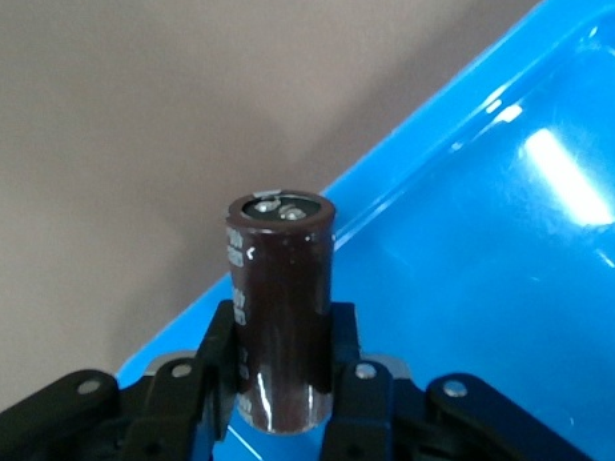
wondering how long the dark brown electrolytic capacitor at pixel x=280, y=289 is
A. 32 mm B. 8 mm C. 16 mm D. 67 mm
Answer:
D
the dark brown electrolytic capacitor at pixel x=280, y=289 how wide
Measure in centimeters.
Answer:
2.5 cm.
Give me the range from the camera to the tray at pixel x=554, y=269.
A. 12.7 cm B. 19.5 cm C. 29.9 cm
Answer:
B
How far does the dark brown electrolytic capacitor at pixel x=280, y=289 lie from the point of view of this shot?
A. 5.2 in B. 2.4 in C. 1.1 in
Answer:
A
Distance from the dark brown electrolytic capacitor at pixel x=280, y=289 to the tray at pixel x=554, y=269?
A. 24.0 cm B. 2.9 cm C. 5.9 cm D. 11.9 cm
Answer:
D
